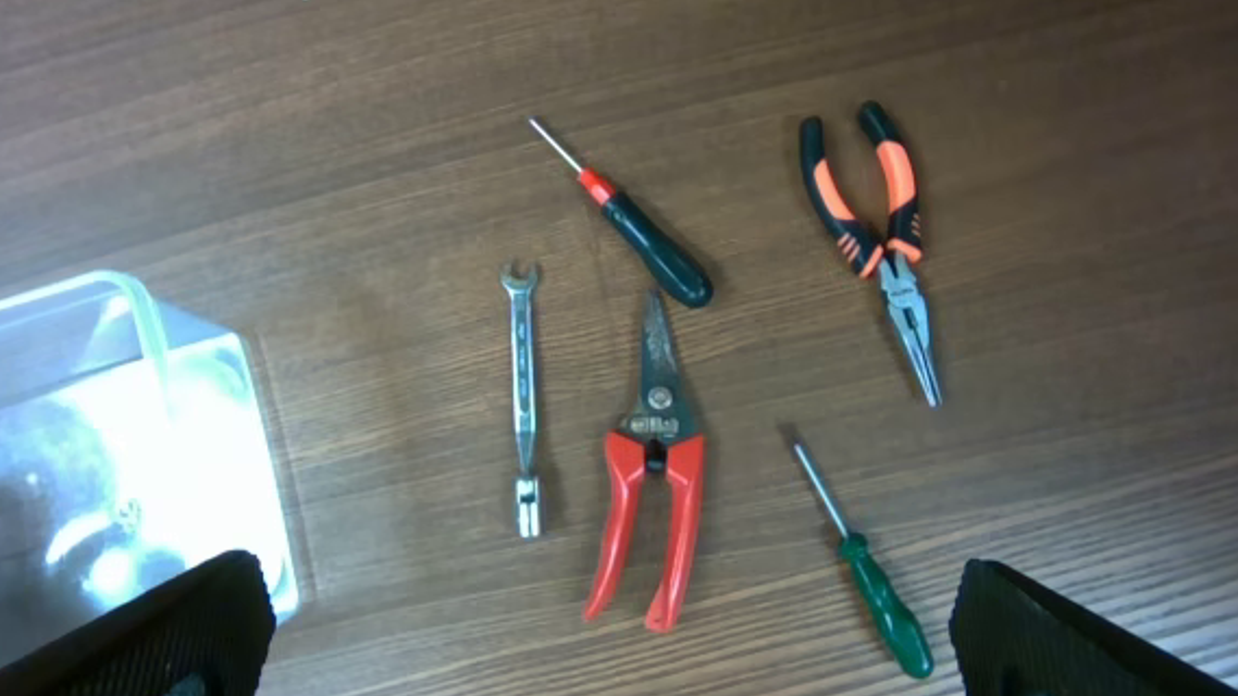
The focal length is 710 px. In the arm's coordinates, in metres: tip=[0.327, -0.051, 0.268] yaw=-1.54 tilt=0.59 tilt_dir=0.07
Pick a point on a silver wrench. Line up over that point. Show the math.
Silver wrench: pixel (516, 286)
Where the gripper would land: (624, 486)
Error right in the image ≈ -0.061 m
Error up in the image ≈ 0.107 m
Image right, in the arm's axes = (cos(yaw), sin(yaw)) = (cos(-1.54), sin(-1.54)) = (0.031, -1.000)
Image up, in the arm's axes = (-sin(yaw), cos(yaw)) = (1.000, 0.031)
Move = error right * image right + error up * image up = -0.061 * (0.031, -1.000) + 0.107 * (1.000, 0.031) = (0.105, 0.064) m
Target = tip + move = (0.327, -0.051) + (0.105, 0.064) = (0.432, 0.013) m
Length of the move = sqrt(0.105^2 + 0.064^2) = 0.123 m
Lined up already (within 0.02 m)? 0.123 >= 0.02, so no
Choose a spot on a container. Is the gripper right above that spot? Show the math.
Container: pixel (101, 481)
Where the gripper would land: (624, 486)
Error right in the image ≈ -0.291 m
Error up in the image ≈ -0.004 m
Image right, in the arm's axes = (cos(yaw), sin(yaw)) = (cos(-1.54), sin(-1.54)) = (0.031, -1.000)
Image up, in the arm's axes = (-sin(yaw), cos(yaw)) = (1.000, 0.031)
Move = error right * image right + error up * image up = -0.291 * (0.031, -1.000) + (-0.004) * (1.000, 0.031) = (-0.013, 0.291) m
Target = tip + move = (0.327, -0.051) + (-0.013, 0.291) = (0.314, 0.240) m
Length of the move = sqrt((-0.013)^2 + 0.291^2) = 0.291 m
Lined up (within 0.02 m)? 0.291 >= 0.02, so no
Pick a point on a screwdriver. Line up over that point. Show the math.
Screwdriver: pixel (682, 277)
Where the gripper would land: (624, 486)
Error right in the image ≈ 0.029 m
Error up in the image ≈ 0.107 m
Image right, in the arm's axes = (cos(yaw), sin(yaw)) = (cos(-1.54), sin(-1.54)) = (0.031, -1.000)
Image up, in the arm's axes = (-sin(yaw), cos(yaw)) = (1.000, 0.031)
Move = error right * image right + error up * image up = 0.029 * (0.031, -1.000) + 0.107 * (1.000, 0.031) = (0.108, -0.026) m
Target = tip + move = (0.327, -0.051) + (0.108, -0.026) = (0.435, -0.077) m
Length of the move = sqrt(0.108^2 + (-0.026)^2) = 0.111 m
Lined up already (within 0.02 m)? 0.111 >= 0.02, so no
